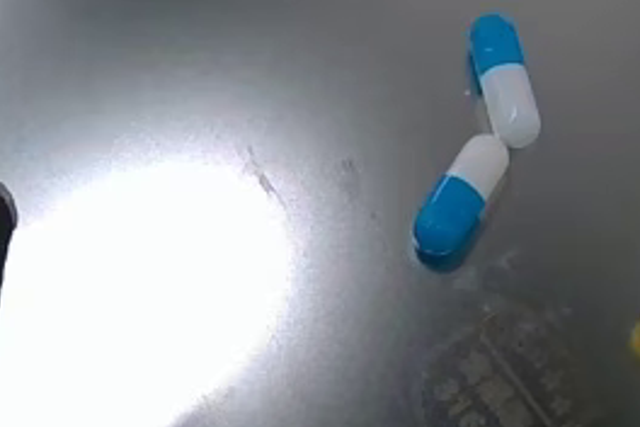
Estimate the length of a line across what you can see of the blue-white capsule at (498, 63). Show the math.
Real size: about 2.3 cm
Opposite edges: (486, 15), (521, 147)
Apparent size = sqrt((521 - 486)^2 + (147 - 15)^2) = 137 px
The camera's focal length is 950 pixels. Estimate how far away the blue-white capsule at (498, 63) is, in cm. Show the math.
Depth = focal length * real size / apparent size = 950 * 2.3 / 137 = 15.9 cm
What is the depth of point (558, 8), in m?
0.17
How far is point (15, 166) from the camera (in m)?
0.16
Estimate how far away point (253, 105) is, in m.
0.16
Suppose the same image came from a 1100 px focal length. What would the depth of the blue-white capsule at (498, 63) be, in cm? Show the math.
Depth = focal length * real size / apparent size = 1100 * 2.3 / 137 = 18.5 cm
